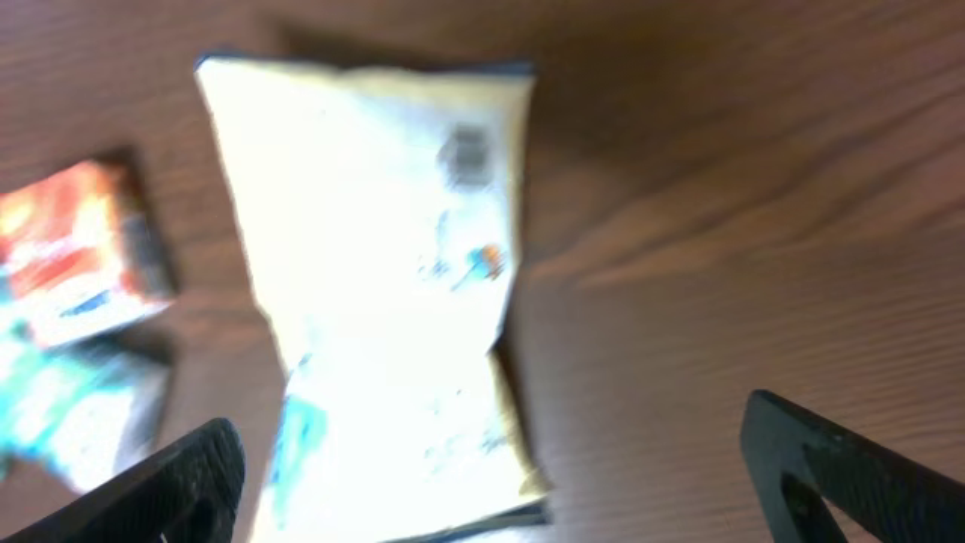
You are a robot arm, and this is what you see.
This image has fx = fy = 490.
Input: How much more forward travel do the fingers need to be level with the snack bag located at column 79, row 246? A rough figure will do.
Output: 5 inches
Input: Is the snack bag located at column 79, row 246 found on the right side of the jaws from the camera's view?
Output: No
